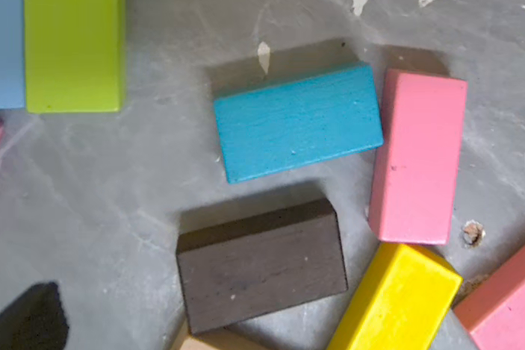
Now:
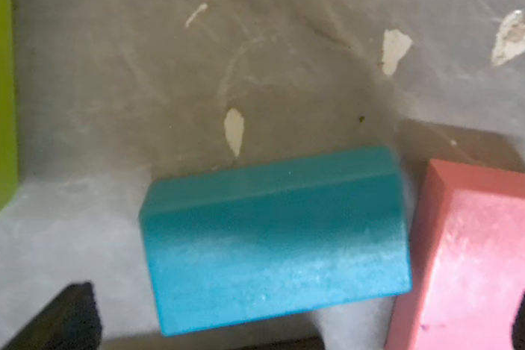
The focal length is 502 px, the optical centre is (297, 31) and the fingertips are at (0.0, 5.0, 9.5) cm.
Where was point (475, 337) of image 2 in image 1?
[426, 174]
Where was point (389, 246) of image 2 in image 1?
[367, 113]
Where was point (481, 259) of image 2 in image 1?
[423, 121]
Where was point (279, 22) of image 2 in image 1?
out of view
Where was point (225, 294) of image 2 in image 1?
[267, 150]
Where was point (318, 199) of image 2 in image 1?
[321, 85]
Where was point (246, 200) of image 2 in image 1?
[275, 87]
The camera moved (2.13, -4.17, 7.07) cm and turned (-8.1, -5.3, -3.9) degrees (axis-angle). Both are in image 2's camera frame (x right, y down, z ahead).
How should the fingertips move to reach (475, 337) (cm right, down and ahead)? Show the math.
In image 1: (426, 174)
Lens distortion: small
Corrected for the turn = (426, 174) rotated by (8.1, 5.3, 3.9) degrees = (464, 112)
Disparity in y = 112 − 337 = -225 px
Pixels from centre = 112 − 31 = 81 px
Depth = (focal length × move down − pixels from centre × move ahead) / disparity = (502 × (-4.17) − 81 × 7.07) / (-225) = (-2093.34 − 572.67) / (-225) = -2666.01 / (-225) = 11.8 cm
Right of the camera ≈ 4.2 cm
Down from the camera ≈ 6.8 cm
From the fingertips = (right, down, depth) − fingertips = (4.2, 6.8, 11.8) − (0.0, 5.0, 9.5) = (4.2, 1.8, 2.3) cm
Is that point where the fingertips would close? no
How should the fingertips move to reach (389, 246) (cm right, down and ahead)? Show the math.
In image 1: (367, 113)
Lens distortion: small
Corrected for the turn = (367, 113) rotated by (8.1, 5.3, 3.9) degrees = (410, 48)
Disparity in y = 48 − 246 = -198 px
Pixels from centre = 48 − 31 = 17 px
Depth = (focal length × move down − pixels from centre × move ahead) / disparity = (502 × (-4.17) − 17 × 7.07) / (-198) = (-2093.34 − 120.19) / (-198) = -2213.53 / (-198) = 11.2 cm
Right of the camera ≈ 2.1 cm
Down from the camera ≈ 4.5 cm
From the fingertips = (right, down, depth) − fingertips = (2.1, 4.5, 11.2) − (0.0, 5.0, 9.5) = (2.1, -0.5, 1.7) cm
Is that point where the fingertips would close? no
